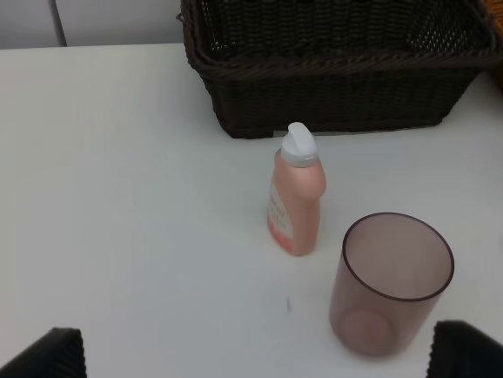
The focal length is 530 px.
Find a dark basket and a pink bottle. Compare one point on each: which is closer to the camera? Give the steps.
Dark basket: pixel (335, 96), depth ≈ 51.1 cm
Pink bottle: pixel (295, 199), depth ≈ 41.5 cm
Comparison: 41.5 < 51.1
Answer: pink bottle
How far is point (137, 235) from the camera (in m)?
0.477
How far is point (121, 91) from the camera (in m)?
0.610
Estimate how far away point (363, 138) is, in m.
0.563
